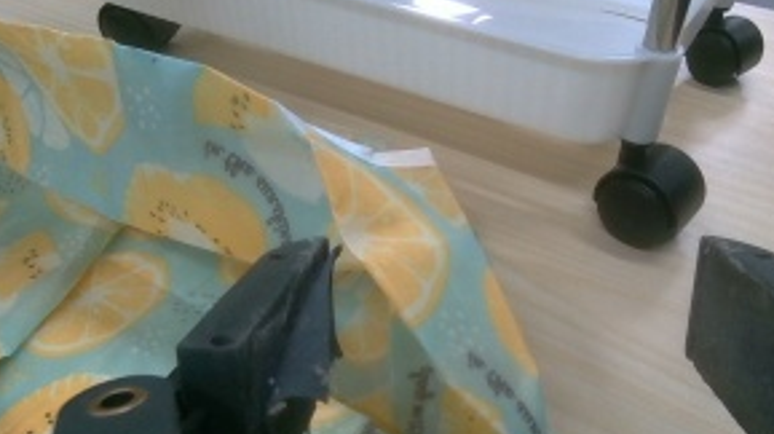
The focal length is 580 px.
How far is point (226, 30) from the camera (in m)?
0.282
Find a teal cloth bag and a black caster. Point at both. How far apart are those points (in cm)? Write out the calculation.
Teal cloth bag: pixel (95, 247), depth ≈ 21.4 cm
Black caster: pixel (649, 196), depth ≈ 21.7 cm
Offset across the image ≈ 20.6 cm
Depth offset = 21.7 − 21.4 = 0.3 cm
Total distance = √(offset across the image² + depth offset²) = √(20.6² + 0.3²) = 20.6 cm
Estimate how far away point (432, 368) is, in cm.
12.6
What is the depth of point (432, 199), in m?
0.151
